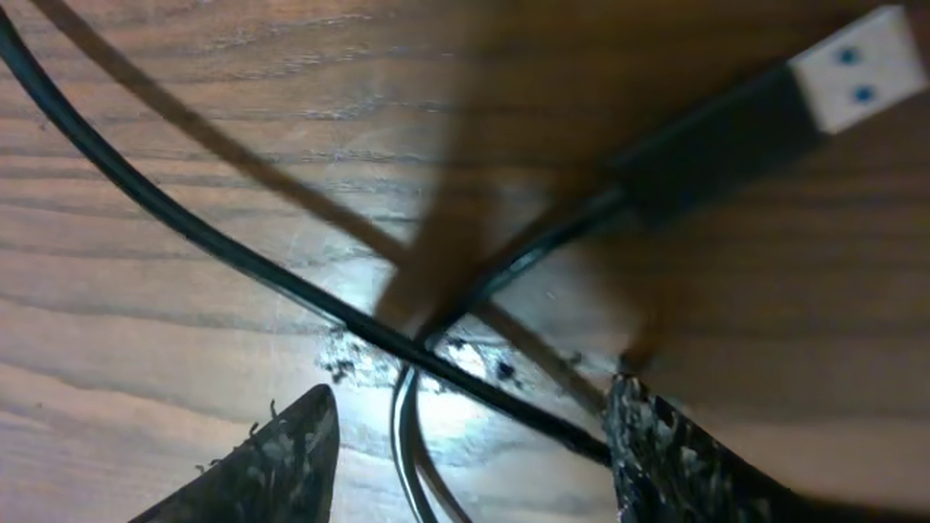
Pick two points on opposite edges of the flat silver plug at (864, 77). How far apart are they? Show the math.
Actual span ≈ 1.4 cm
Edges: (840, 29), (881, 109)
Apparent span = √((881 − 840)² + (109 − 29)²) = 90 px
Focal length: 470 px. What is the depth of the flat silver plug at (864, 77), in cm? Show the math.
Depth = focal length × actual span / apparent span = 470 × 1.4 / 90 = 7.3 cm
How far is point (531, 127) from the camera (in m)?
0.083
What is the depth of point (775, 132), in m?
0.074
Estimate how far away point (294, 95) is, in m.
0.090
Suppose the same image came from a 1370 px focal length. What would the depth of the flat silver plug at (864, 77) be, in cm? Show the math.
Depth = focal length × actual span / apparent span = 1370 × 1.4 / 90 = 21.3 cm
